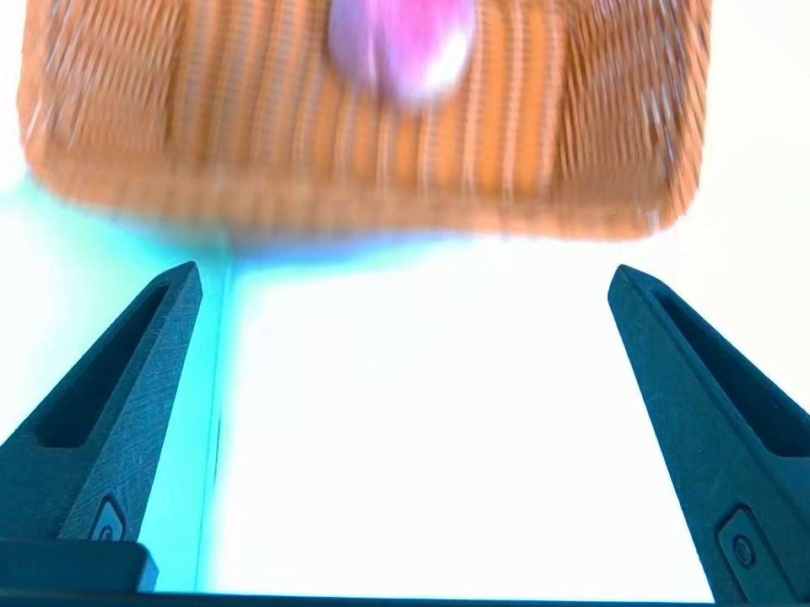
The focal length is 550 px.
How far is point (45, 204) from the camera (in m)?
0.32
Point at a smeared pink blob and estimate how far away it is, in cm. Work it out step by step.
Position in the image: (402, 42)
Edges: (331, 53), (469, 53)
Size in pixels = 469 - 331 = 138 px
Actual size ≈ 8.0 cm
Depth = focal length * actual size / size in pixels = 550 * 8.0 / 138 = 31.9 cm
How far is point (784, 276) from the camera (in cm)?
32.7
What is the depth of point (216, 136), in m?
0.32
